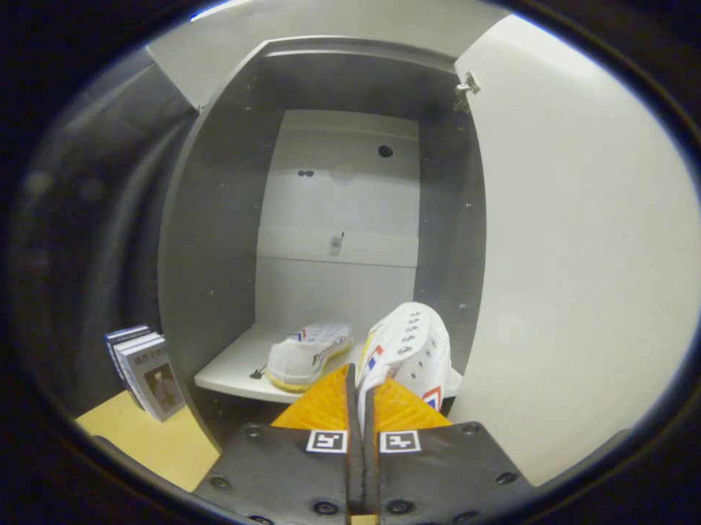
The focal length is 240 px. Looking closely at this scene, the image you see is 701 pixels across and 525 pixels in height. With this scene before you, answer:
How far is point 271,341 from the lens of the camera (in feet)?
1.211

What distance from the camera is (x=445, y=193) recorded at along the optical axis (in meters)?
0.367

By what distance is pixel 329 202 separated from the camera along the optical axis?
1.582 ft

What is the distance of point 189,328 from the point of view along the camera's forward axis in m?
0.218

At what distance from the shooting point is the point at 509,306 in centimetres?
19.6

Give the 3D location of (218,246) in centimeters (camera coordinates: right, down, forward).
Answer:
(-18.1, -2.7, 29.3)

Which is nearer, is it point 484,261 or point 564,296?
point 564,296

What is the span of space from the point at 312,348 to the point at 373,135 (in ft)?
1.728

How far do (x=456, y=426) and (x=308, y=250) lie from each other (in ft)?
1.457

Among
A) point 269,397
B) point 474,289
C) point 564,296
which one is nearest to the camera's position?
point 564,296

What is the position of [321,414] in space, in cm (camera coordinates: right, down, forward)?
(-1.4, 7.6, 8.4)

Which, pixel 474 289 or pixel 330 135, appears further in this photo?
pixel 330 135

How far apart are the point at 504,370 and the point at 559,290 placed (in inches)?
4.32

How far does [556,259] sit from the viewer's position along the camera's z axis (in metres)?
0.144

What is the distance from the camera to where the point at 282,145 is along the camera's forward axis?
1.549ft

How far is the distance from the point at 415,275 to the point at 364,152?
1.102 feet

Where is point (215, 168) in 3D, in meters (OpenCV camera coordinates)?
(-0.170, -0.136, 0.244)

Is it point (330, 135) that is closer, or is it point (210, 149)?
point (210, 149)

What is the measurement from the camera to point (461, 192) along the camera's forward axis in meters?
0.316

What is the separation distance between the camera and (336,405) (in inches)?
3.63

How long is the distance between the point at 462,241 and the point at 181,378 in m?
0.409

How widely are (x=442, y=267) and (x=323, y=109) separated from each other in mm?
513

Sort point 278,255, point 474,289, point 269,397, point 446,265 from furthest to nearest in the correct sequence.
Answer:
point 278,255 → point 446,265 → point 474,289 → point 269,397
